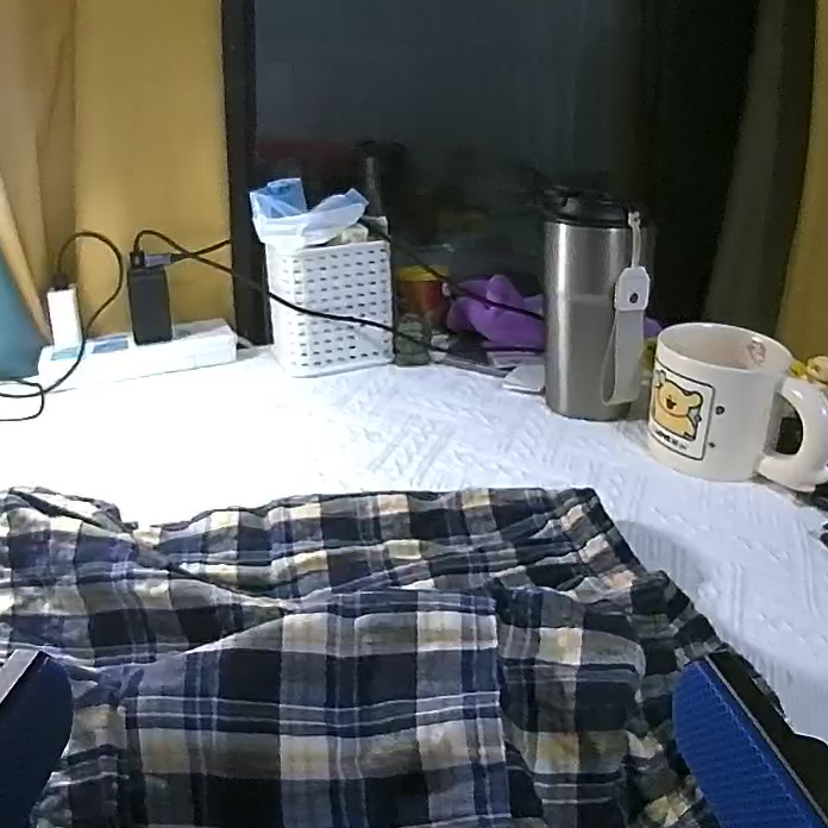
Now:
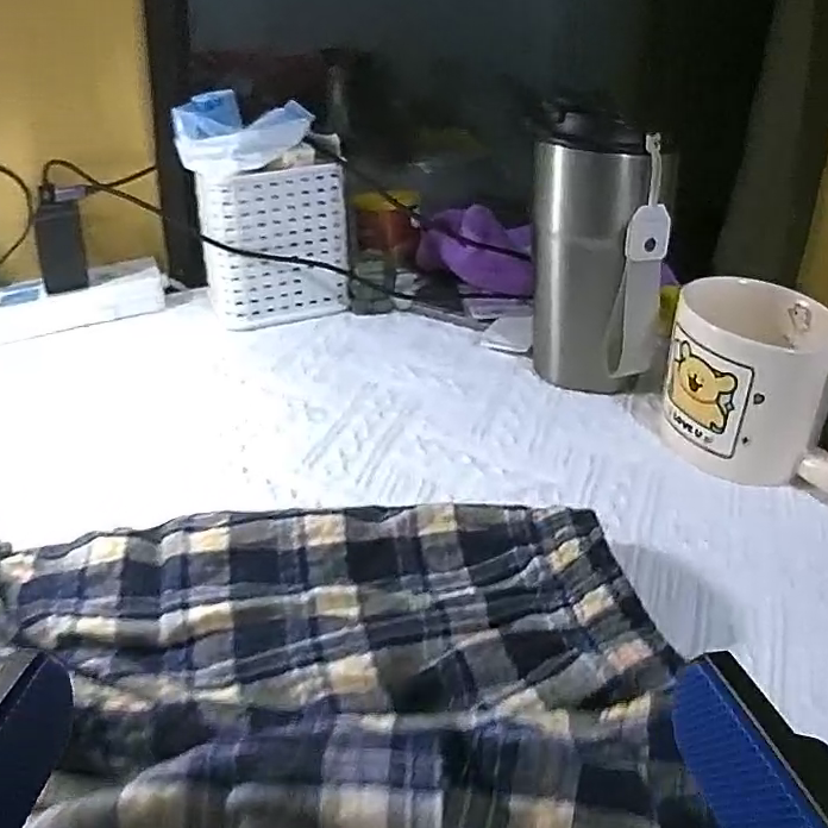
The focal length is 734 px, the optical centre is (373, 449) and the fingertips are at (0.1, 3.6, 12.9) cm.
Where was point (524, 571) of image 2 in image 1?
[542, 530]
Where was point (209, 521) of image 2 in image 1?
[303, 500]
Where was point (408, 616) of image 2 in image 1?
[458, 556]
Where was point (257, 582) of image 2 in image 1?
[343, 539]
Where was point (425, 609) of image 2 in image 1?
[470, 553]
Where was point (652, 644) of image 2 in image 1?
[638, 573]
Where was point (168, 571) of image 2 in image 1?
[274, 532]
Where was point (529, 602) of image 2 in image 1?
[546, 548]
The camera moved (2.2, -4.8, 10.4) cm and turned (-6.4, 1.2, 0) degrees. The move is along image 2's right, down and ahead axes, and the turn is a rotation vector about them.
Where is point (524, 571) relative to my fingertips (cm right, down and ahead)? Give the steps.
In image 1: (542, 530)
Lens distortion: small
Corrected for the turn = (542, 530) rotated by (6.4, -1.2, 0) degrees = (525, 448)
Parallax in y = 448 - 571 = -123 px
Pixels from centre = 448 - 449 = -1 px
Depth = (focal length * move down - pixels from centre * move ahead) / parallax = (734 * (-4.8) - (-1) * 10.4) / (-123) = (-3523.2 - (-10.4)) / (-123) = -3512.8 / (-123) = 28.6 cm
Right of the camera ≈ 6.0 cm
Down from the camera ≈ 4.8 cm
From the fingertips = (right, down, depth) - fingertips = (6.0, 4.8, 28.6) - (0.1, 3.6, 12.9) = (5.9, 1.2, 15.7) cm
If I closed now, would that point be between the fingertips? no
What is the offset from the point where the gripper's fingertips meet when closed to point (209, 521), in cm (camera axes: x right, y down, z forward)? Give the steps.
In image 1: (303, 500)
Lens distortion: small
Corrected for the turn = (303, 500) rotated by (6.4, -1.2, 0) degrees = (288, 418)
Parallax in y = 418 - 521 = -103 px
Pixels from centre = 418 - 449 = -31 px
Depth = (focal length * move down - pixels from centre * move ahead) / parallax = (734 * (-4.8) - (-31) * 10.4) / (-103) = (-3523.2 - (-322.4)) / (-103) = -3200.8 / (-103) = 31.1 cm
Right of the camera ≈ -7.1 cm
Down from the camera ≈ 3.1 cm
From the fingertips = (right, down, depth) - fingertips = (-7.1, 3.1, 31.1) - (0.1, 3.6, 12.9) = (-7.2, -0.5, 18.2) cm
If I closed now, would that point be between the fingertips? no
